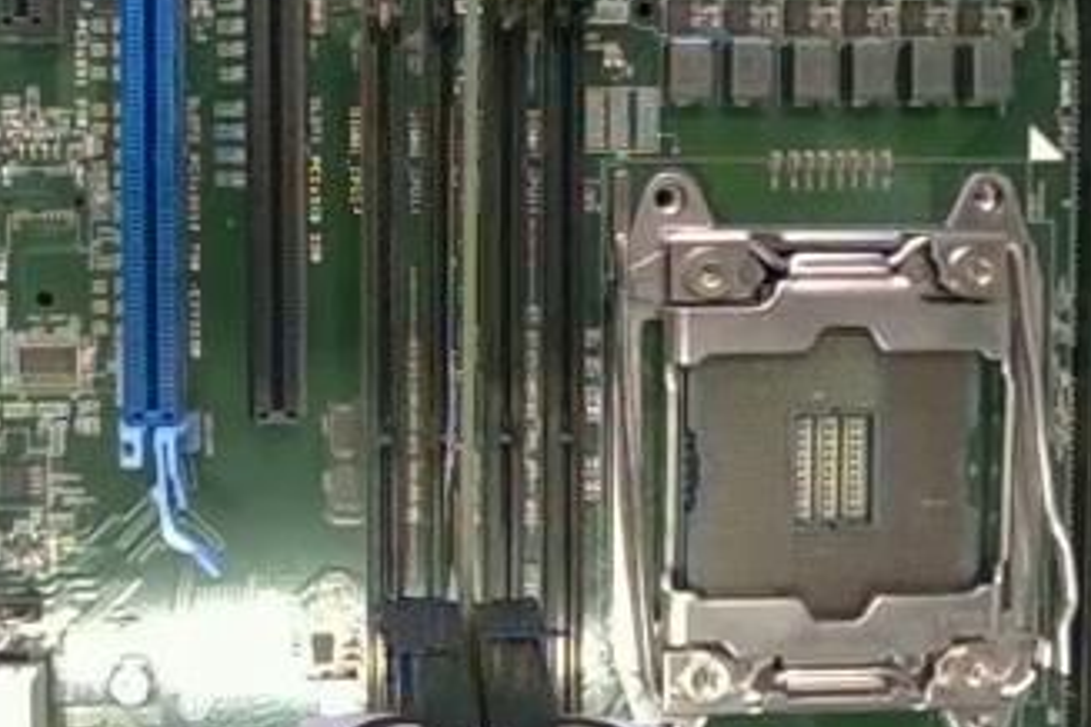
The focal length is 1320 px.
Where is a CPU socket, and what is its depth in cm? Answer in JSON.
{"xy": [839, 531], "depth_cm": 23.0}
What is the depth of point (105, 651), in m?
0.23
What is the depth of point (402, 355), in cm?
22.7
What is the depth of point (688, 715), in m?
0.23
